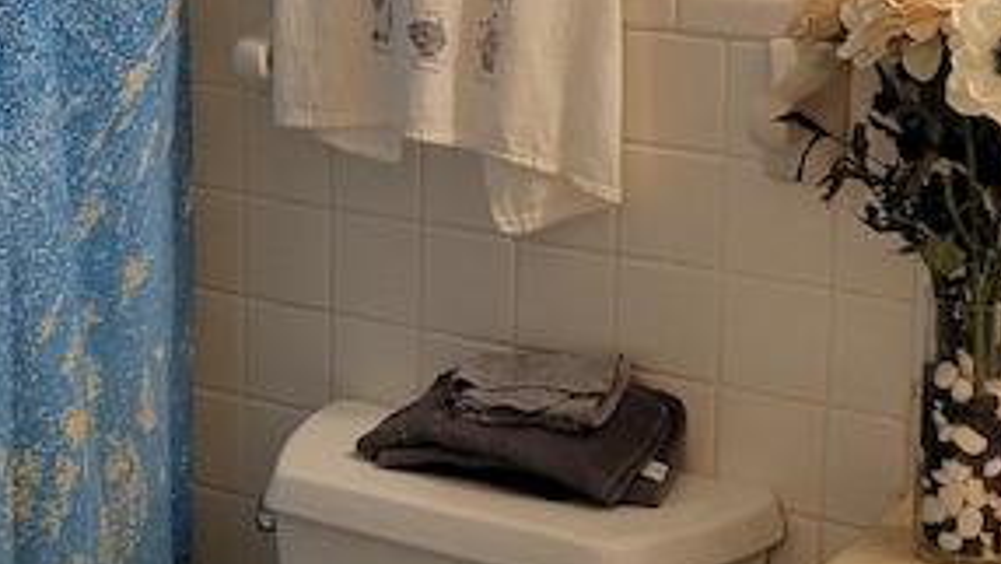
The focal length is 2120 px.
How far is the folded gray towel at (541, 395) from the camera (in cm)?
190.9
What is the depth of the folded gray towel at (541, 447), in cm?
188.0
